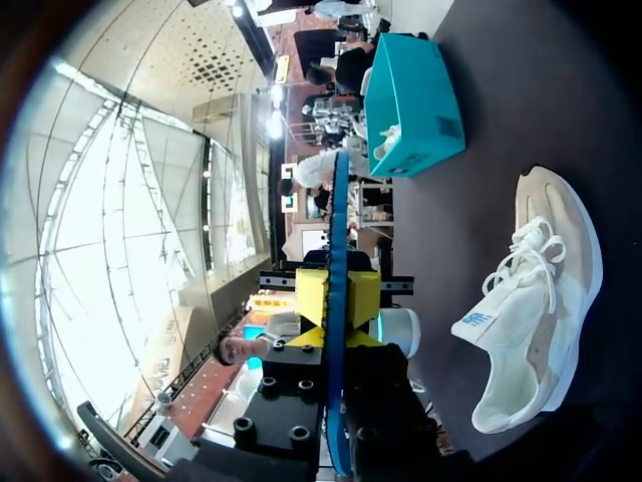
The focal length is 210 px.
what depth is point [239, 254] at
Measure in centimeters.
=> 627.9
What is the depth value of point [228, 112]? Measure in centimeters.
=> 464.5
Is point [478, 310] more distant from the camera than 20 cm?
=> No
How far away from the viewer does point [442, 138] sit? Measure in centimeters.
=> 31.6
